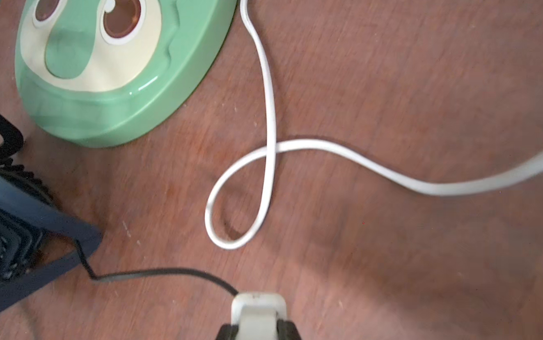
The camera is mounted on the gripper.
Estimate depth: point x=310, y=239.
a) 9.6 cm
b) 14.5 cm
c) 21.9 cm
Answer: b
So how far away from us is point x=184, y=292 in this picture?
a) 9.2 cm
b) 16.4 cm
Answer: b
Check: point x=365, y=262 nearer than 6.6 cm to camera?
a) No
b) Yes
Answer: a
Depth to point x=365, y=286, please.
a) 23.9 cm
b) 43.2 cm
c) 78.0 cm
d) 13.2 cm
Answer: d
